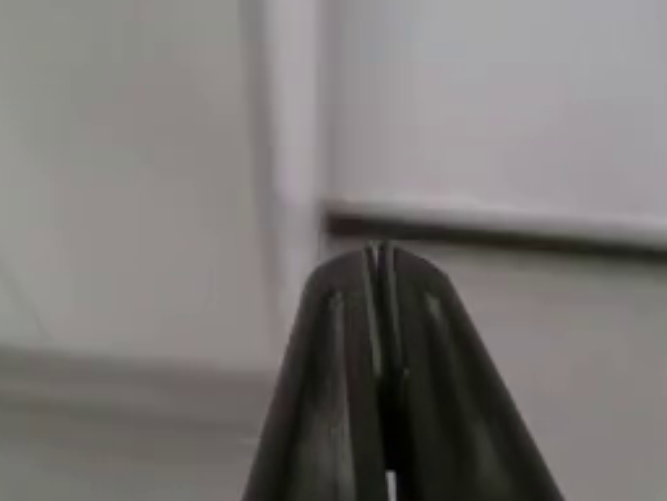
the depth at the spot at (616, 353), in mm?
roughly 1000 millimeters
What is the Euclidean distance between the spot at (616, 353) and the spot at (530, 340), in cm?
roughly 10 centimeters
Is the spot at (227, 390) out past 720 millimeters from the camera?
yes
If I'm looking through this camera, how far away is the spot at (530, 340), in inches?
roughly 40 inches
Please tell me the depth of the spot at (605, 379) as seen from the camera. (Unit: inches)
roughly 39 inches
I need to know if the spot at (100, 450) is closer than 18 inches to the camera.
no
